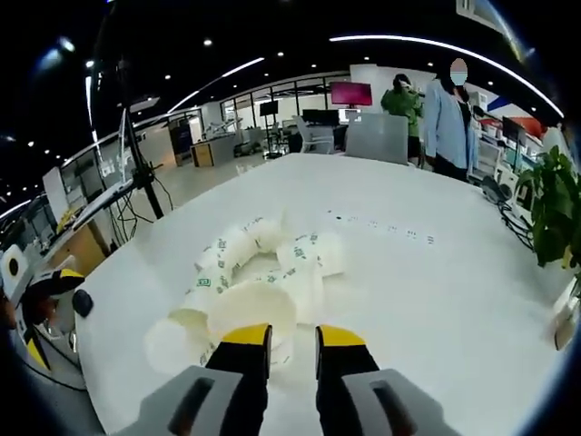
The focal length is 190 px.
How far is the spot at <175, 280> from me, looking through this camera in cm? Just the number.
29.0
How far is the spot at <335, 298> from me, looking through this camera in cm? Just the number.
24.0
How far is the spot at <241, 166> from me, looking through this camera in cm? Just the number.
399.9
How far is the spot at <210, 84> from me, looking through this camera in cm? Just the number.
362.4
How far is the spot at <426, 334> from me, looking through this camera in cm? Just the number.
16.8
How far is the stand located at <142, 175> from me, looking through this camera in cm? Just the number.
54.2
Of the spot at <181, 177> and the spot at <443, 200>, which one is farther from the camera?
spot at <181, 177>
